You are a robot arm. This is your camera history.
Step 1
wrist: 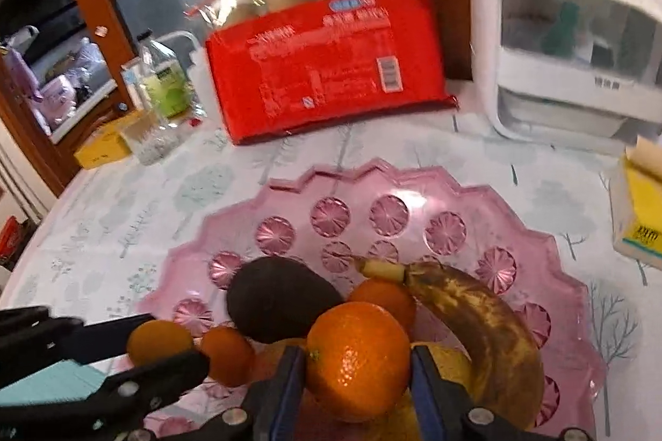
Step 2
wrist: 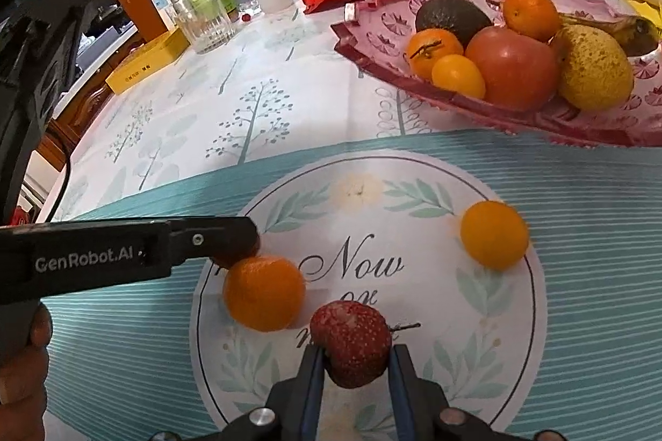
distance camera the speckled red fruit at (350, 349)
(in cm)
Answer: About 11.0 cm from the camera.
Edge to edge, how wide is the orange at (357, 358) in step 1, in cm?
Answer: Around 3.6 cm across.
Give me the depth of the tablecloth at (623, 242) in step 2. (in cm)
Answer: The camera is 14.5 cm from the tablecloth at (623, 242) in step 2.
